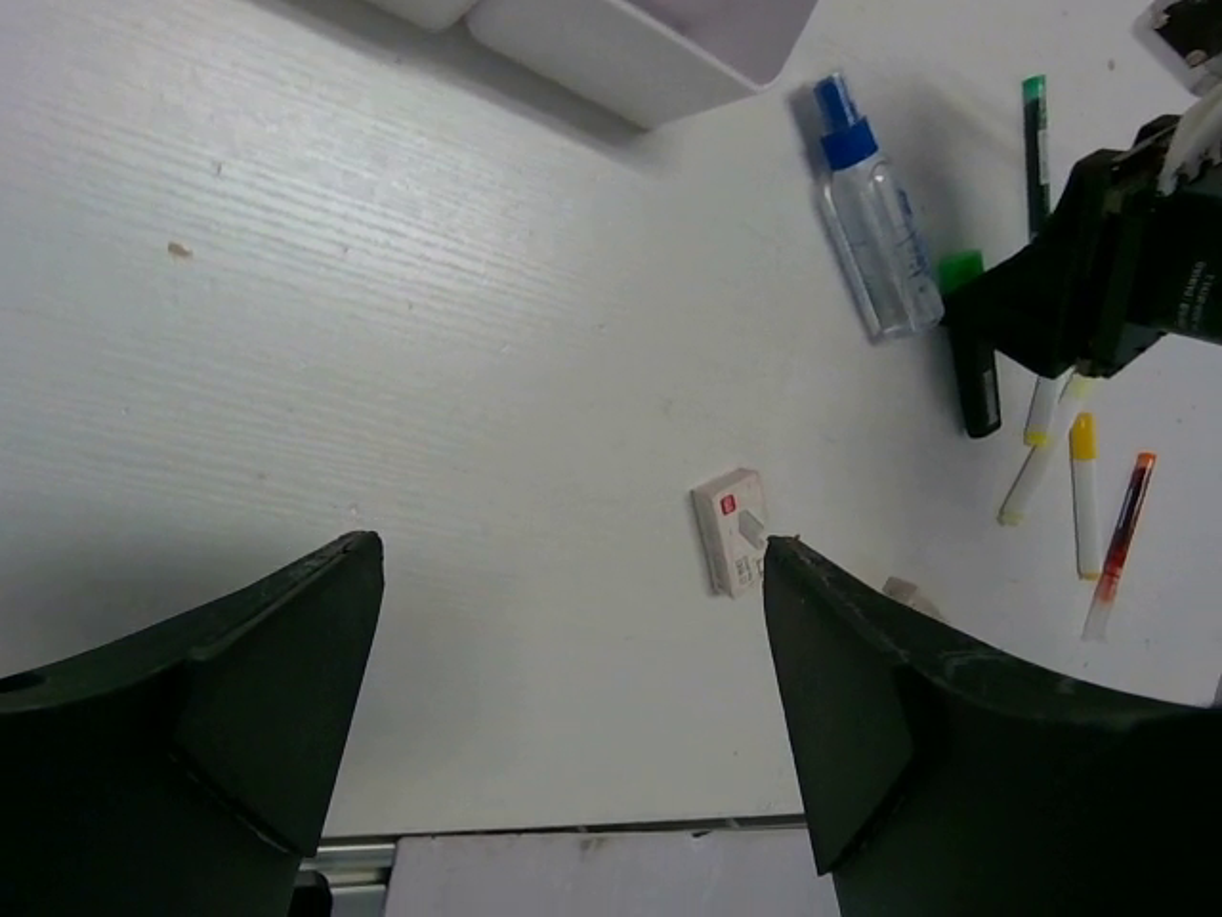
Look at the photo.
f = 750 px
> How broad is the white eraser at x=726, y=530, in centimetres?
The white eraser at x=726, y=530: about 3.0 centimetres.
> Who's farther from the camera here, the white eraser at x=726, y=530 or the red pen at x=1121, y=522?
The red pen lies farther out.
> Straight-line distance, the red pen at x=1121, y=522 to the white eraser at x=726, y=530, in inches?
14.7 inches
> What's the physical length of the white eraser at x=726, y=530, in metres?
Around 0.060 metres, longest side.
